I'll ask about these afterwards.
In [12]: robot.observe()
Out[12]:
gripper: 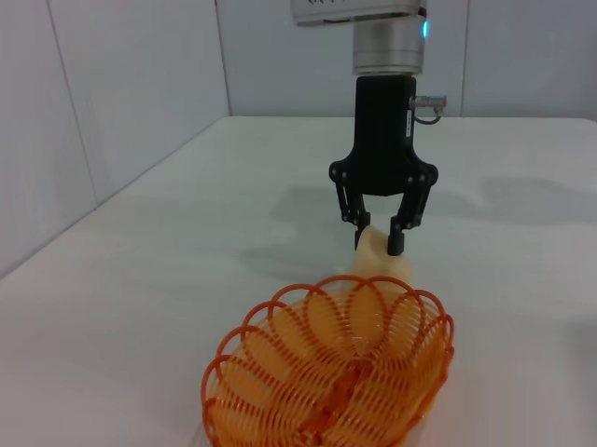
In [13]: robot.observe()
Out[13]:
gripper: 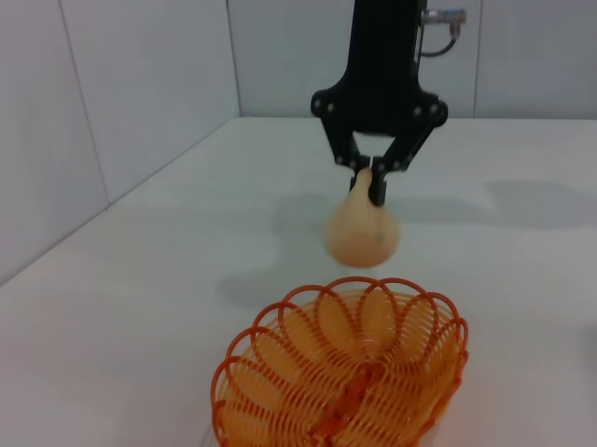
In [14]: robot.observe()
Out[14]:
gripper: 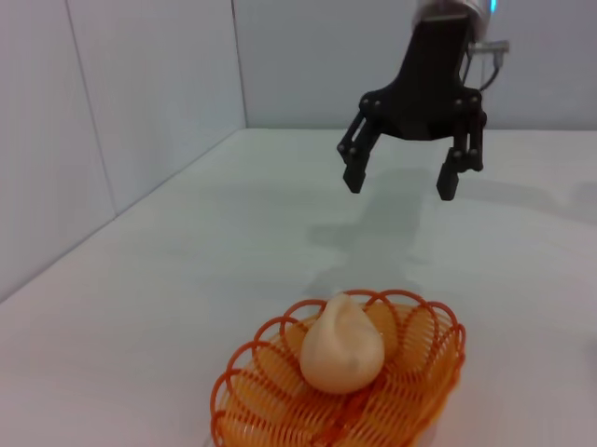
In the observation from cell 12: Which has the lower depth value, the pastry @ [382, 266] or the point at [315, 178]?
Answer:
The pastry @ [382, 266] is closer to the camera.
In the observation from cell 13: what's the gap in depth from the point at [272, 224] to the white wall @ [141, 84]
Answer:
Around 9.1 cm deeper.
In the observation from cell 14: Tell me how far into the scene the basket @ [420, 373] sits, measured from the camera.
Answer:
Roughly 36.8 cm from the viewpoint.
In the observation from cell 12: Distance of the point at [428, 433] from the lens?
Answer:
It's 34.2 cm away.
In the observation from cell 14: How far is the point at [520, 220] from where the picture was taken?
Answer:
Maybe 60.0 cm.
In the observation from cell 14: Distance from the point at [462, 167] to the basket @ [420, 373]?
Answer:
Roughly 15.3 cm in a straight line.
